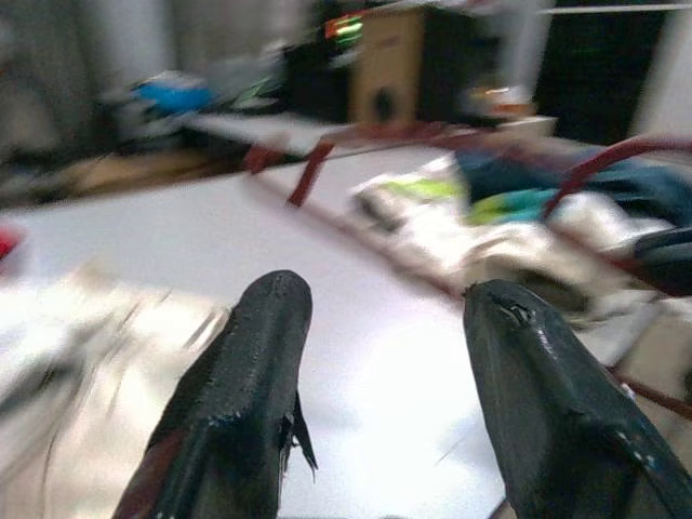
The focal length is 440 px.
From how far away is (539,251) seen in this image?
0.41 metres

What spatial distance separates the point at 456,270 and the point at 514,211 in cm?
10.4

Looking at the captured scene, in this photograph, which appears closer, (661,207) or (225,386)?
(225,386)

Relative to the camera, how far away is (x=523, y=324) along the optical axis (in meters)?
0.07

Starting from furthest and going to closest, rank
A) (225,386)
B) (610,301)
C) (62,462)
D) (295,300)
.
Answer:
(610,301) → (62,462) → (295,300) → (225,386)

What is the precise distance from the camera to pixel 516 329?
76 mm

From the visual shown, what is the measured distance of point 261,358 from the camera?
0.07 m

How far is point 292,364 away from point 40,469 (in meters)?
0.20

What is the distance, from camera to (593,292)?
1.319 ft

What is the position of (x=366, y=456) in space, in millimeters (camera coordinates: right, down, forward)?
(12, 125, 271)

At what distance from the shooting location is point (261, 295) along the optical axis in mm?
85

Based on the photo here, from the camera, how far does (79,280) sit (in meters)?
0.39

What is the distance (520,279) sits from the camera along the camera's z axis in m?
0.44

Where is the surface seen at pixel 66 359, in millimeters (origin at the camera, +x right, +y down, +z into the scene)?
(-146, 53, 225)

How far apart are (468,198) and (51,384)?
0.50 metres

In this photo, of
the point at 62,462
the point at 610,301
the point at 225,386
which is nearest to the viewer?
the point at 225,386

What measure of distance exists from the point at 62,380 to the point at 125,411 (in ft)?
0.12

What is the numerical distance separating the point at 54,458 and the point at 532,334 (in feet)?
0.78

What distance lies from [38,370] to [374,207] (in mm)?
481

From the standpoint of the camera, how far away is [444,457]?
27.3cm

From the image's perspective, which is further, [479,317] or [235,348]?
[479,317]

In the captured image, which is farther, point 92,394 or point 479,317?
point 92,394

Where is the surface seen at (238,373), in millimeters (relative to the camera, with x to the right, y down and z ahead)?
(-16, 17, 63)
